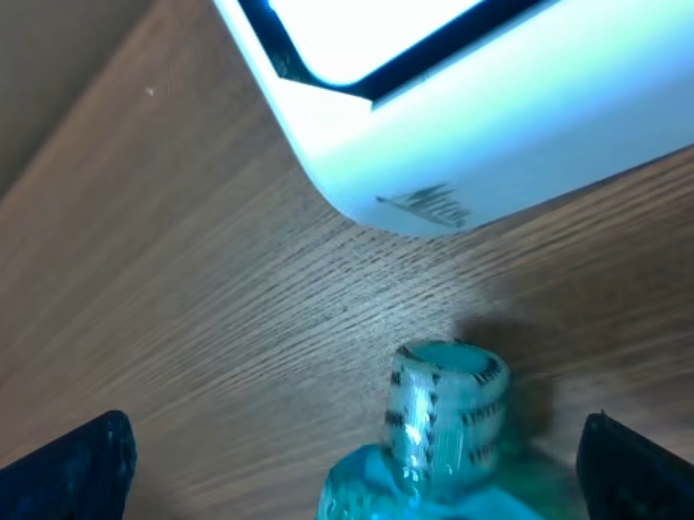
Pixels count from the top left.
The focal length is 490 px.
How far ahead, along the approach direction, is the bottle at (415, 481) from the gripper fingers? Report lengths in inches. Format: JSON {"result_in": 0.8}
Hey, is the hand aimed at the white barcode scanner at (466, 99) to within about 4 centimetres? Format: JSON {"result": false}
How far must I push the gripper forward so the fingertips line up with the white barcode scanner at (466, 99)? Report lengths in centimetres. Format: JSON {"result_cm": 1.9}
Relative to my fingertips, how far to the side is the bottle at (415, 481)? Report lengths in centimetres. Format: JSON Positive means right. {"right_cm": 1.6}
